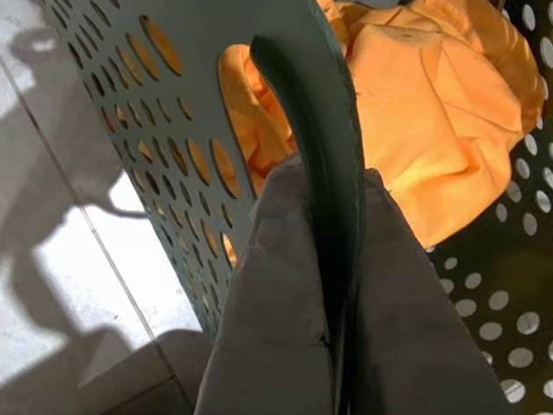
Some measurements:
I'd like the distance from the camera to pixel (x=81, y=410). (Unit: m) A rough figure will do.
Approximately 0.50 metres.
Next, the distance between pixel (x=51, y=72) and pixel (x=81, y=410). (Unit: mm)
It comes to 291 millimetres.
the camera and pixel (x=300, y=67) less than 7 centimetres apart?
no
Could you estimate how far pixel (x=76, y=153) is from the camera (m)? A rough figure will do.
Its depth is about 0.47 metres.
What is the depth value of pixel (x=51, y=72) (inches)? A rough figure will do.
Close to 18 inches.
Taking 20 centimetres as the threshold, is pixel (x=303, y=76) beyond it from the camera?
no
